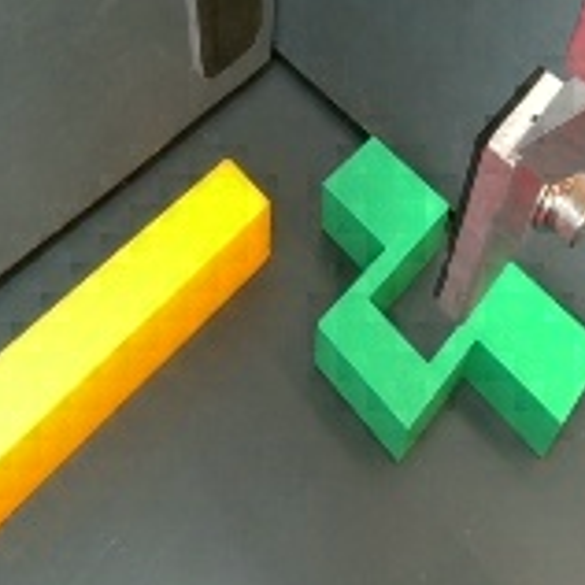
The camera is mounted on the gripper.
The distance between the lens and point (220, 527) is 11.1 inches.
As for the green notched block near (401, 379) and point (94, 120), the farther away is point (94, 120).
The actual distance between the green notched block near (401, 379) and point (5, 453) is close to 7.3 inches.
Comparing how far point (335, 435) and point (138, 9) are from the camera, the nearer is point (335, 435).
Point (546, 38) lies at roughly 11.9 inches from the camera.
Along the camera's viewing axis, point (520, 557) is 10.9 inches out.
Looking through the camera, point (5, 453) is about 10.3 inches away.
